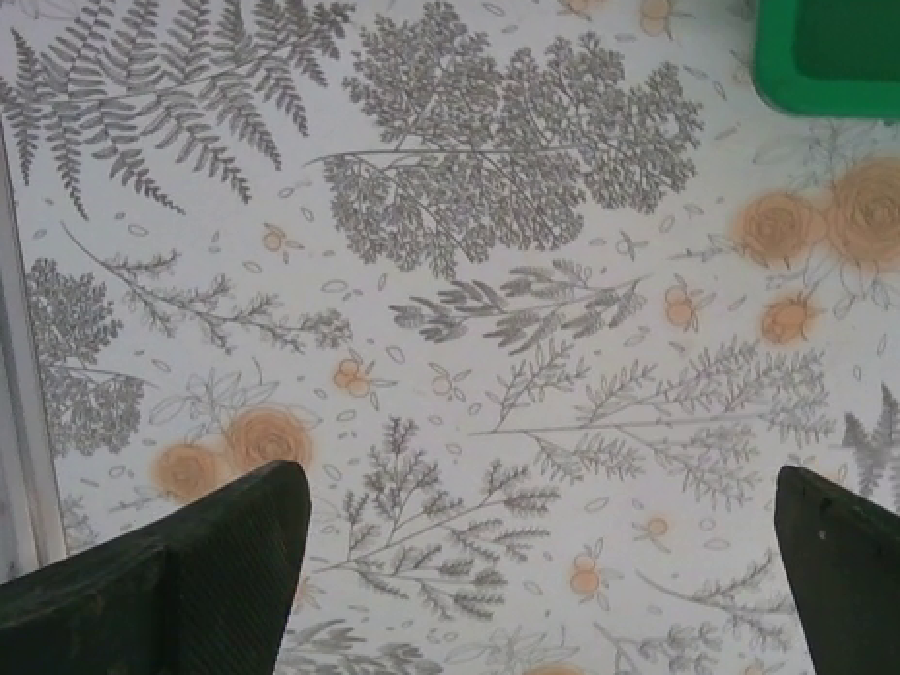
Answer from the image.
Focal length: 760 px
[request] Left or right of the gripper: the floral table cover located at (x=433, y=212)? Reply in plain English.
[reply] To center on the floral table cover, the arm must translate left.
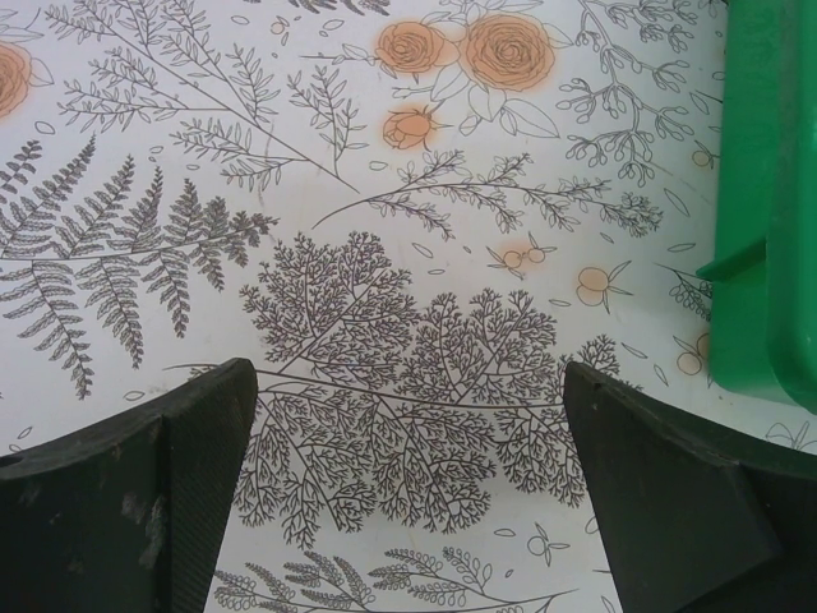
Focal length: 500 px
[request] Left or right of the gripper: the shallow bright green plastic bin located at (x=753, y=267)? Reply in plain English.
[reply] To center on the shallow bright green plastic bin, the arm must translate right.
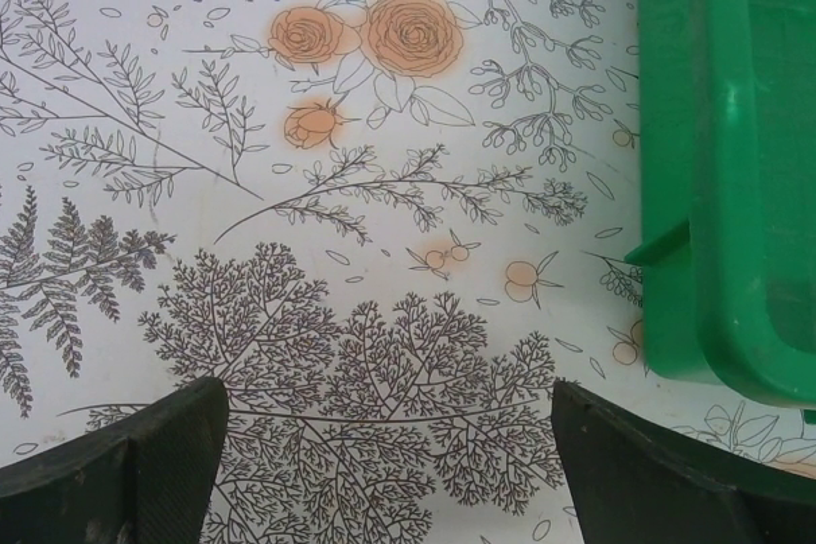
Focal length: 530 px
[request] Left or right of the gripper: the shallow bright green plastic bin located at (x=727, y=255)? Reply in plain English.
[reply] To center on the shallow bright green plastic bin, the arm must translate right.
